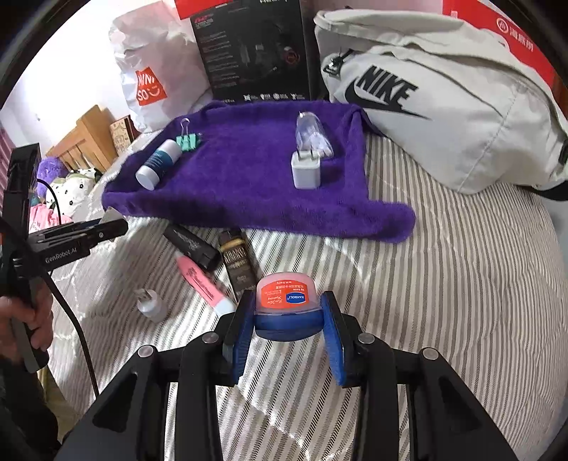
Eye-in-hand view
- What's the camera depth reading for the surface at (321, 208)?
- approximately 0.159 m
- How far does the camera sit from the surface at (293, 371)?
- approximately 0.133 m
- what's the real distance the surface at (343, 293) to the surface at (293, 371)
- approximately 0.070 m
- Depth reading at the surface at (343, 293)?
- approximately 0.161 m
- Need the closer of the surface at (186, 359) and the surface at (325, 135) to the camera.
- the surface at (186, 359)
